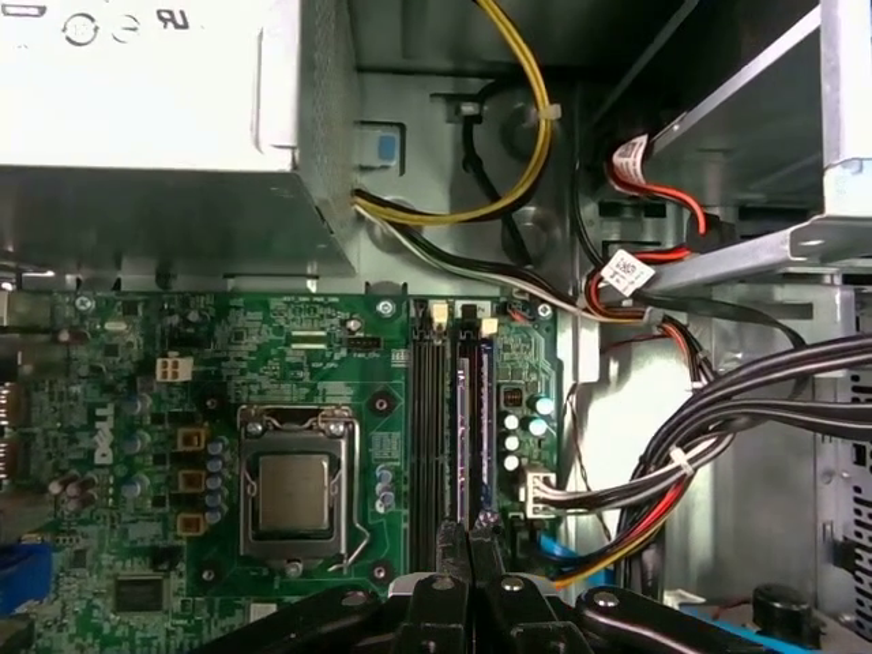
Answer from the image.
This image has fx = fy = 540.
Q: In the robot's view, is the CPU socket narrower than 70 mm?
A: yes
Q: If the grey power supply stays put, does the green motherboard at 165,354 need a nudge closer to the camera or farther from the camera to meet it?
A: closer
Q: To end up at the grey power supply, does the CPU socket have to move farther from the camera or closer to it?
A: closer
